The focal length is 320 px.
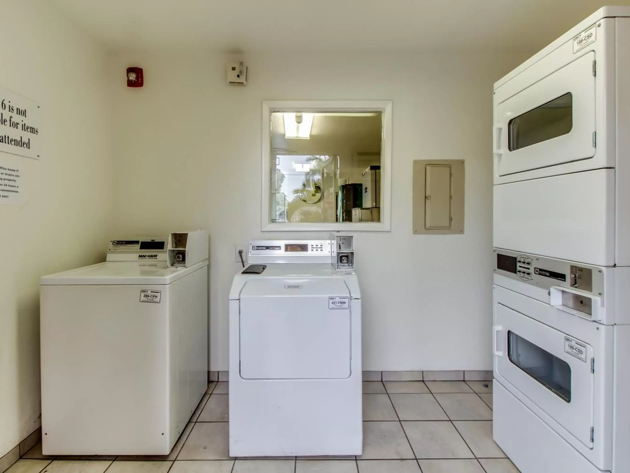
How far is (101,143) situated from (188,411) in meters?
1.96

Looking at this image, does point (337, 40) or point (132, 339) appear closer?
point (132, 339)

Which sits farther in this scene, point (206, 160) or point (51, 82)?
point (206, 160)

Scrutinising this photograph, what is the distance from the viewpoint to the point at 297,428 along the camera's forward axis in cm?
163

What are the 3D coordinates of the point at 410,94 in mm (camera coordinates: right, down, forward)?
(731, -1090, 2452)

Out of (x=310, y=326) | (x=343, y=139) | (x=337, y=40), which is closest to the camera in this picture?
(x=310, y=326)

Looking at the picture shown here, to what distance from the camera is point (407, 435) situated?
6.14 feet

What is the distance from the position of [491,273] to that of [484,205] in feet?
1.74

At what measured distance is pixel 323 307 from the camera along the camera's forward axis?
1.61 metres

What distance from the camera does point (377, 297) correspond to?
2.49m

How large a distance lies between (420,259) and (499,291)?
0.81 metres

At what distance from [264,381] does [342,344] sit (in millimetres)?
435

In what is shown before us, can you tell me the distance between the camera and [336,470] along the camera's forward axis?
1594 mm

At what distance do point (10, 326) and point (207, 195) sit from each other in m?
1.35

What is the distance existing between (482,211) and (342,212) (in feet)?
3.57

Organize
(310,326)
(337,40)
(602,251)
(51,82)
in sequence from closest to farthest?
(602,251) < (310,326) < (51,82) < (337,40)

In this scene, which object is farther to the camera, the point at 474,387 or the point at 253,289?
the point at 474,387

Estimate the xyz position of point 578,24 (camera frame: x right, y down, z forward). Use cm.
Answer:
(95, -76, 115)

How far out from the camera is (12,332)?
5.35 ft

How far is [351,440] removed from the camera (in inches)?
64.6

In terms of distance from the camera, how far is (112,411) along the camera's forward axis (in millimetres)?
1641

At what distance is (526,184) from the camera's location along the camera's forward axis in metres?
1.48
